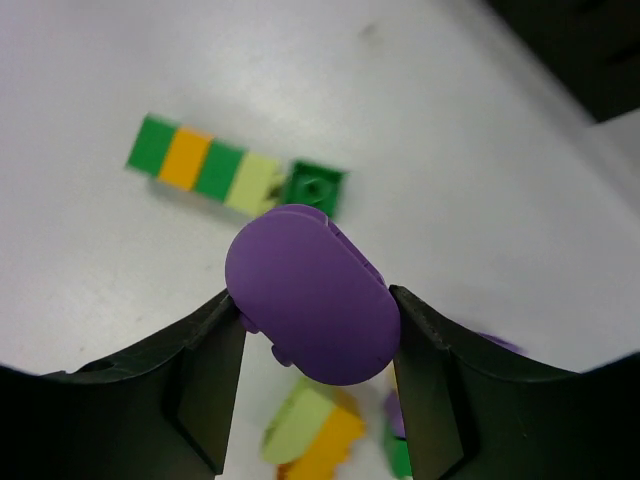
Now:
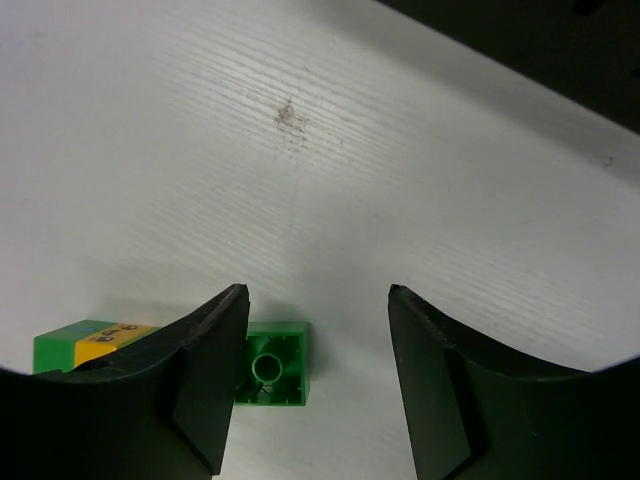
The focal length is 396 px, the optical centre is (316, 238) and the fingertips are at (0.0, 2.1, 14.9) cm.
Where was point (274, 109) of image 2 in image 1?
[360, 28]
